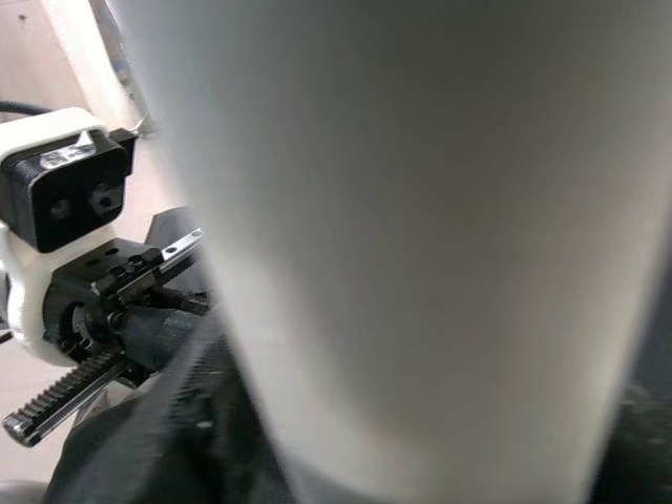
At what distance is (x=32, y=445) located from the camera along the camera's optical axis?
148 millimetres

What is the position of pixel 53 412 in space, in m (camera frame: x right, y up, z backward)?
(-0.106, -0.061, -0.156)

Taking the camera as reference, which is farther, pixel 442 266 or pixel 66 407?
pixel 66 407

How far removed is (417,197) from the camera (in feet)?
0.14

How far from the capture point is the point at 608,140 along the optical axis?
4.3 cm

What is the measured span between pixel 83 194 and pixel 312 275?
14.1cm

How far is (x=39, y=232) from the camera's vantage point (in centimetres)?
14.9

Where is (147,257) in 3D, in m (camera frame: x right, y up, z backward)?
(-0.078, -0.004, -0.173)

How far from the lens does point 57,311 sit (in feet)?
0.54

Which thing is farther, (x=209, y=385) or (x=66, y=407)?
(x=66, y=407)

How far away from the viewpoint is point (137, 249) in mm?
176

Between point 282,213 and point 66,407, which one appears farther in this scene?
point 66,407

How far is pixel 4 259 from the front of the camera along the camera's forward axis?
0.515 ft

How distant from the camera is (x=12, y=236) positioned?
0.15 metres

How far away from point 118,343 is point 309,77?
6.53 inches

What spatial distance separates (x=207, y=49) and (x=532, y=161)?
34 mm

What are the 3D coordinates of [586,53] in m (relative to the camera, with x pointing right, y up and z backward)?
(0.023, 0.018, -0.038)

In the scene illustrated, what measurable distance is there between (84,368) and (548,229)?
0.18 meters

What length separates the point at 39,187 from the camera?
0.455 feet

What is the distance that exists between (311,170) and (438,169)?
0.01m
